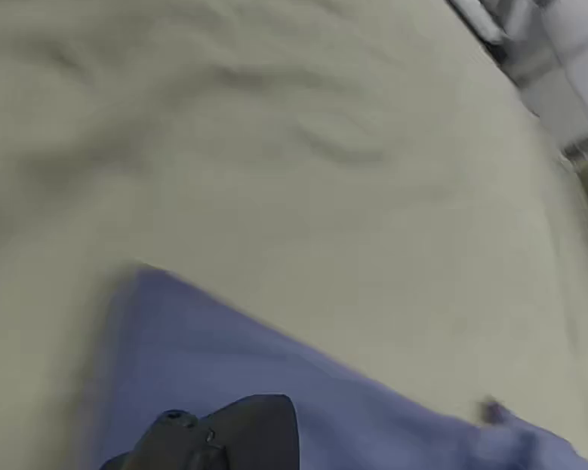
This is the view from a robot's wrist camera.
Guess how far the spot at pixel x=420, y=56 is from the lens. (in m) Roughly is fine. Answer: 0.54
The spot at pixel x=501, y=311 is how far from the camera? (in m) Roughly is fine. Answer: 0.37
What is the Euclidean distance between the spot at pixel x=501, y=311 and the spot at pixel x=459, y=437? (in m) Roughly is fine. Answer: 0.18
